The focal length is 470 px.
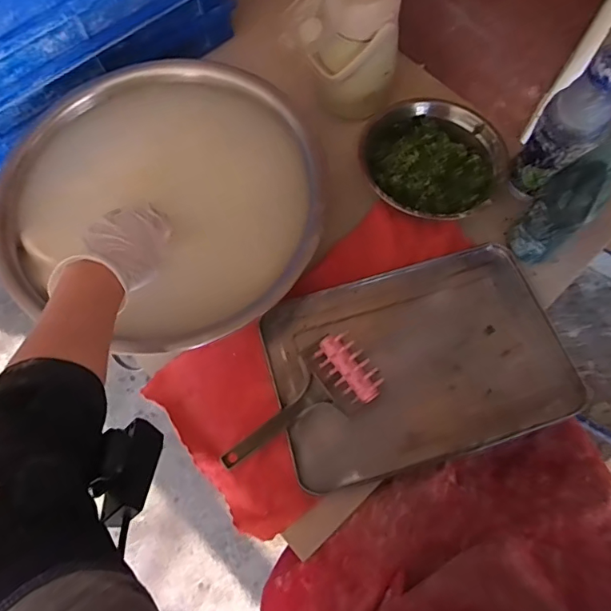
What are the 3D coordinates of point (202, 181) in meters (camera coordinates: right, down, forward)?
(-0.127, -0.152, 0.574)

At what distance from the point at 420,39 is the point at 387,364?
3.883ft

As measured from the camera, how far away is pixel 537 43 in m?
1.184

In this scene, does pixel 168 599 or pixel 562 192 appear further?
pixel 168 599

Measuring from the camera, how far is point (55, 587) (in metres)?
0.214

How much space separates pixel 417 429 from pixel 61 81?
64.3 cm

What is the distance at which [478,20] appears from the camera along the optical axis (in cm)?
124.1

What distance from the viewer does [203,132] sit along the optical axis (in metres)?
0.560

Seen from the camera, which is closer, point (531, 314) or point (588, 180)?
point (588, 180)

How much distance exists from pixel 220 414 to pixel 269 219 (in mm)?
252

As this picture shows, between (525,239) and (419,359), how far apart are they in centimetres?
20.3

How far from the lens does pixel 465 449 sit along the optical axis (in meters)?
0.524

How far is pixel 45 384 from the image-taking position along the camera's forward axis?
303mm

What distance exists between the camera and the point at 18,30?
1.787ft

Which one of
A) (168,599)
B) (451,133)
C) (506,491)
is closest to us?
(506,491)

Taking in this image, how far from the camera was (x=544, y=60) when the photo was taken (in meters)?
1.203

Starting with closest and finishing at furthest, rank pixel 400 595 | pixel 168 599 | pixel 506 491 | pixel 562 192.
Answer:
pixel 400 595
pixel 562 192
pixel 506 491
pixel 168 599

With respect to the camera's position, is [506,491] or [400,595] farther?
[506,491]

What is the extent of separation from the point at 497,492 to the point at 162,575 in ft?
3.139

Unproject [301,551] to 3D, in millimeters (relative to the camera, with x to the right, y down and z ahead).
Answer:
(-5, 269, 509)

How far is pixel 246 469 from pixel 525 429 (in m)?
0.320

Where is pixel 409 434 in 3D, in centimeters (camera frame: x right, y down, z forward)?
(11.8, 14.7, 53.0)

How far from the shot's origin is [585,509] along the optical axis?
0.523 m
